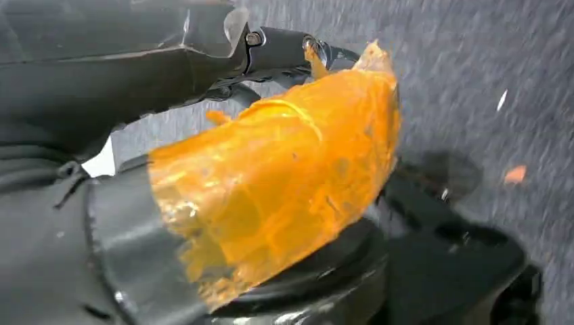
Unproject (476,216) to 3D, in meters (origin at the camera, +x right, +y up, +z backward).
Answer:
(0.370, -0.105, -0.578)

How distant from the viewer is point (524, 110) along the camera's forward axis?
512mm

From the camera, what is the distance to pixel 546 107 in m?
0.496

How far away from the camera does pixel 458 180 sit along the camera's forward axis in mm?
581

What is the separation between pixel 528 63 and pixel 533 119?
0.098 meters

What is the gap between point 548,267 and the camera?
1.734 feet

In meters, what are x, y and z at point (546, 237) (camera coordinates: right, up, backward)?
(0.466, -0.134, -0.525)

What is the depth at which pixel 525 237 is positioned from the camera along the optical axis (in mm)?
541

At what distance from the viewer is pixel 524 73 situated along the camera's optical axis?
50.1 centimetres

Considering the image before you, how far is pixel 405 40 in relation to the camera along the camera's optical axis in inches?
23.43

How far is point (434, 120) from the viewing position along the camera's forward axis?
0.591m

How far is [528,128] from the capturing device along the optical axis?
20.22 inches

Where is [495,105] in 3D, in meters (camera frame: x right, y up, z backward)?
(0.377, 0.109, -0.532)

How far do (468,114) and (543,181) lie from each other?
0.567ft

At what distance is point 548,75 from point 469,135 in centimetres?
15.1

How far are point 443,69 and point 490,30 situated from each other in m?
0.095

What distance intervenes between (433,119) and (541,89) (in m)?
0.174

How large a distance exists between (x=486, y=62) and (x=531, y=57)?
64mm
